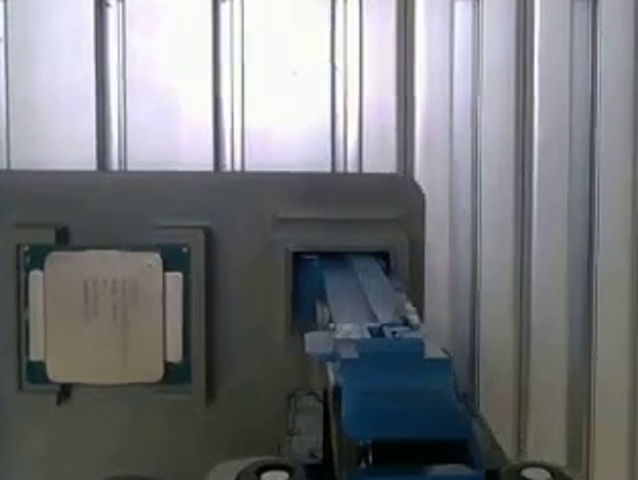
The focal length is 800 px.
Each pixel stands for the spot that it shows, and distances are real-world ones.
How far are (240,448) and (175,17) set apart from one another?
14.5 centimetres

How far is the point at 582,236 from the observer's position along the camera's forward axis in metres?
0.271

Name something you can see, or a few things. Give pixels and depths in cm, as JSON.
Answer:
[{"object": "disk", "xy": [385, 426], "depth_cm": 12.4}, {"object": "small square chip", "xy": [104, 314], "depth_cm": 25.2}]

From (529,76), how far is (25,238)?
0.173 meters

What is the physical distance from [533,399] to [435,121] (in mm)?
101

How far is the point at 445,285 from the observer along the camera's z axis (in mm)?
273

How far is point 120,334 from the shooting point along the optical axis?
25.3 cm

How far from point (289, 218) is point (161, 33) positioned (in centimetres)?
7.5

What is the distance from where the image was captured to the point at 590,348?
27.6 cm

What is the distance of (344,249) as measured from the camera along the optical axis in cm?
23.3

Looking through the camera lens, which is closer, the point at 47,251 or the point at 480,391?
the point at 47,251

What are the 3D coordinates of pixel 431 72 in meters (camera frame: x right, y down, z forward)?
(0.038, -0.056, 0.264)

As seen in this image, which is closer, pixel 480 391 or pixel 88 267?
pixel 88 267

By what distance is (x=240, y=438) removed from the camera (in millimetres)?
272

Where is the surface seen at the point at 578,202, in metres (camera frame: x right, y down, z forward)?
(0.088, -0.013, 0.270)

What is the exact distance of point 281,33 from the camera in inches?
10.32

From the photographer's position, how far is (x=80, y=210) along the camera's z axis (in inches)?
10.25
